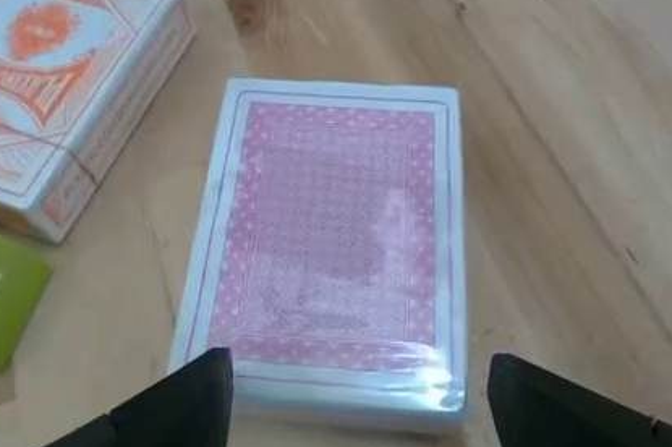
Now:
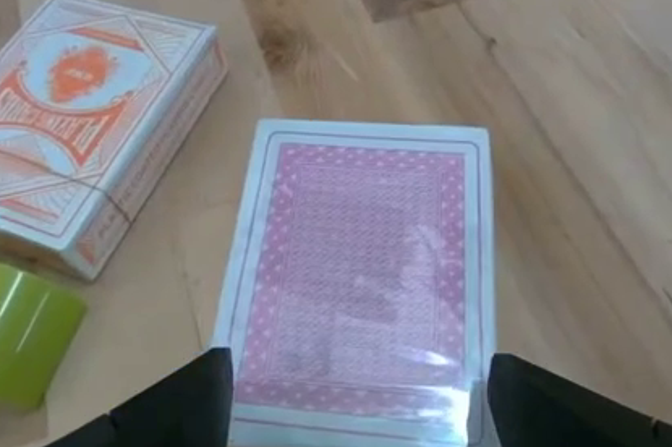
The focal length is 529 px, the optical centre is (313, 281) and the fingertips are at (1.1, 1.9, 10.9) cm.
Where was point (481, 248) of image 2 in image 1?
[451, 205]
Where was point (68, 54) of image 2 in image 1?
[28, 10]
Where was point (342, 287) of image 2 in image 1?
[313, 243]
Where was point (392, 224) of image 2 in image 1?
[363, 182]
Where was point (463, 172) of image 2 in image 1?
[433, 131]
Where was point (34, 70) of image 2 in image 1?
out of view
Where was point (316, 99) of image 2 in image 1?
[286, 59]
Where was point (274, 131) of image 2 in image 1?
[244, 91]
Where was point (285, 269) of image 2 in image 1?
[257, 227]
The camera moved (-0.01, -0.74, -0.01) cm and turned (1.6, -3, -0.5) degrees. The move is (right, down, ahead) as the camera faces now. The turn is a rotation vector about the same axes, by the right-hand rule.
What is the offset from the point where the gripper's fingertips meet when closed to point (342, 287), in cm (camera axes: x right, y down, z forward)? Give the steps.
In image 1: (313, 243)
Lens distortion: small
With the camera's turn undone = (313, 243) rotated by (-1.6, 3, 0.5) degrees = (341, 258)
Disparity in y = 258 - 287 = -29 px
Pixels from centre = 258 - 281 = -23 px
Depth = (focal length * move down - pixels from centre * move ahead) / disparity = (529 * (-0.74) - (-23) * (-0.01)) / (-29) = (-391.46 - 0.23) / (-29) = -391.69 / (-29) = 13.5 cm
Right of the camera = (x - centre x) * depth / focal length = (342 - 313) * 13.5 / 529 = 0.7 cm
Down from the camera = (y - centre y) * depth / focal length = (287 - 281) * 13.5 / 529 = 0.2 cm
From the fingertips = (right, down, depth) - fingertips = (0.7, 0.2, 13.5) - (1.1, 1.9, 10.9) = (-0.4, -1.7, 2.6) cm
Between the fingers? no
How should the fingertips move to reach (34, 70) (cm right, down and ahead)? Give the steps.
In image 1: out of view, so can't triangulate
Estimated depth ~ 17.0 cm
Right of the camera ~ -9.1 cm
Down from the camera ~ -6.9 cm
From the fingertips = (right, down, depth) - fingertips = (-9.1, -6.9, 17.0) - (1.1, 1.9, 10.9) = (-10.2, -8.8, 6.1) cm
Between the fingers? no
